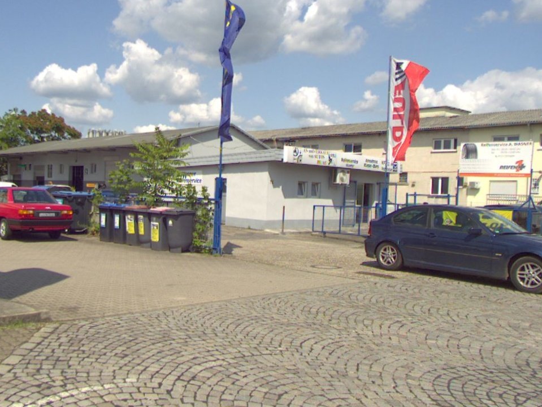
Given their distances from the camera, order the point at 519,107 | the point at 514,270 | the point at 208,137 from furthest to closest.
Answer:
the point at 519,107 → the point at 208,137 → the point at 514,270

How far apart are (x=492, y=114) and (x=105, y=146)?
31639 mm

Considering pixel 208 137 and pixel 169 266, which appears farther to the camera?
pixel 208 137

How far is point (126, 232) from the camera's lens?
15165mm

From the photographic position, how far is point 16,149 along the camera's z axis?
61346mm

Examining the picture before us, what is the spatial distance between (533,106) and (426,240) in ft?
138

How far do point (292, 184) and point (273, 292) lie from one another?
1564 centimetres

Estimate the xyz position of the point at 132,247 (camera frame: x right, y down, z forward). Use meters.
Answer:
(-3.55, 1.10, 14.04)

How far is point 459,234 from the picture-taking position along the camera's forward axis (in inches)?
449

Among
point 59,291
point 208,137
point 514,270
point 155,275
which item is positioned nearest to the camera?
point 59,291

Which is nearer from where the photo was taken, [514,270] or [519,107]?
[514,270]

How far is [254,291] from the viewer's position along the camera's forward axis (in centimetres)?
839

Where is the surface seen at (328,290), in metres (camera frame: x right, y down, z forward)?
(0.84, 1.30, 8.97)

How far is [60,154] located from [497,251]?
53.7 metres

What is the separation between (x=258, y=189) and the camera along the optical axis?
23218 mm

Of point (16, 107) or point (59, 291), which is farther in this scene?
point (16, 107)

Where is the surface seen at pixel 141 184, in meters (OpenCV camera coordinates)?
(-3.53, -0.50, 14.90)

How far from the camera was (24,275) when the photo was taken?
8686 mm

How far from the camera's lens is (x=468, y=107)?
56212mm

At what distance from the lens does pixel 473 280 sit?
1124 cm

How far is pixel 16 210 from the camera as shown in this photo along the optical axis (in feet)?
45.5

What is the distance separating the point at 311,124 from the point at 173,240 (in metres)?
50.2

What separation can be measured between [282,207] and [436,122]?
30.0 meters
